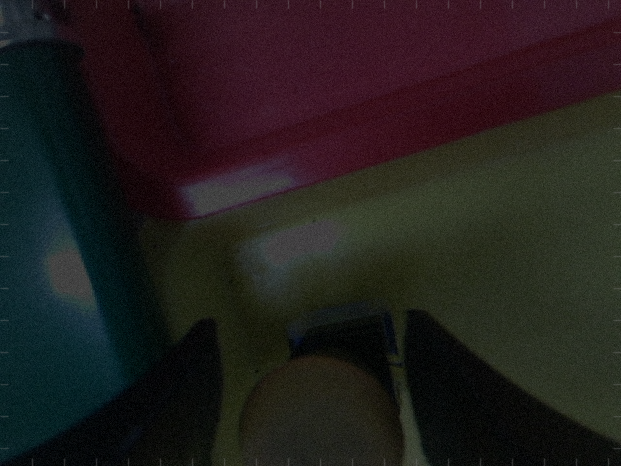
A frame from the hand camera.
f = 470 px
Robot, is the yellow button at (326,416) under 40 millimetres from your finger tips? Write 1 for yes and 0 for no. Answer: 1
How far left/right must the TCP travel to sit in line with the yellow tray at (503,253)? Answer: Right 71 millimetres
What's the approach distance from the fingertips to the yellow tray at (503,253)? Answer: 63 millimetres
